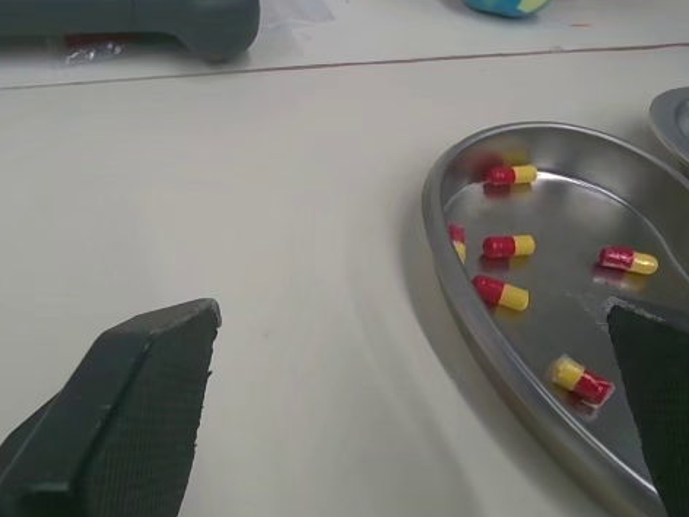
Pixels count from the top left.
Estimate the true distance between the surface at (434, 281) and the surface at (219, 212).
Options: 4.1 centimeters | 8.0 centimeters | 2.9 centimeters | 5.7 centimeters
8.0 centimeters
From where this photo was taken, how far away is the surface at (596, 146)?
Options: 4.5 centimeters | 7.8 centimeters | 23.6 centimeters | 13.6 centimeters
23.6 centimeters
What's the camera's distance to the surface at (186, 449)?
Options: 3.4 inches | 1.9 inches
3.4 inches
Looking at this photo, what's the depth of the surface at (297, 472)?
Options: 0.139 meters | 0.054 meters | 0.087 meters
0.139 meters
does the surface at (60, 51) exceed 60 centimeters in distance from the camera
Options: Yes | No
No
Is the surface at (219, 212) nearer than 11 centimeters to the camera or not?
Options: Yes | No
No
